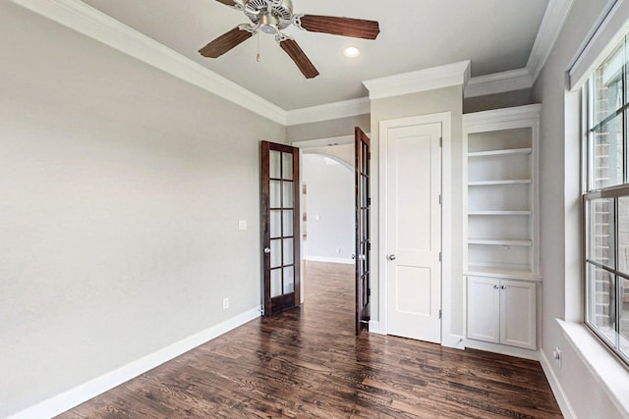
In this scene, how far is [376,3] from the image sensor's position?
207 cm

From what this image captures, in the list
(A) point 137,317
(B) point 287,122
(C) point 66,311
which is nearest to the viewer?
(C) point 66,311

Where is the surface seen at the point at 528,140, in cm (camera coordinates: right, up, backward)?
(224, 72, -309)

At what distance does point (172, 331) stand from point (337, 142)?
299cm

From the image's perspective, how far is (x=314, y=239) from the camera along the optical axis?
823 cm

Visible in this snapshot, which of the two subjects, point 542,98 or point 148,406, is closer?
point 148,406

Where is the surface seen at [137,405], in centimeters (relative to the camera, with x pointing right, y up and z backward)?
(-128, -141, -212)

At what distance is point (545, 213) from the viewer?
249 cm

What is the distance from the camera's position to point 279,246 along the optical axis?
420cm

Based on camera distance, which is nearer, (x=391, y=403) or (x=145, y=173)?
(x=391, y=403)

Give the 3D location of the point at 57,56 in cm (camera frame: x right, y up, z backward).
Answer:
(-176, 105, -202)

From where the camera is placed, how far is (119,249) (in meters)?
2.37

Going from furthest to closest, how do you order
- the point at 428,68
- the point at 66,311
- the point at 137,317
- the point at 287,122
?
1. the point at 287,122
2. the point at 428,68
3. the point at 137,317
4. the point at 66,311

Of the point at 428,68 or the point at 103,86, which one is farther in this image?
the point at 428,68

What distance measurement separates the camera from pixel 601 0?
1.42m

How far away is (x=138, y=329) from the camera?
2.51m

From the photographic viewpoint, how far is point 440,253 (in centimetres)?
303

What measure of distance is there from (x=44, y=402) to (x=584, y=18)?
4065mm

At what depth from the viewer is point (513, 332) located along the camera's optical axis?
277 centimetres

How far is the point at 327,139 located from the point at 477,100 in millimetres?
1860

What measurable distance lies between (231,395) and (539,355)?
8.82 feet

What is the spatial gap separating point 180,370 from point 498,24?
12.7 ft

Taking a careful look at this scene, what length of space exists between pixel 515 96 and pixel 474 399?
2.96m
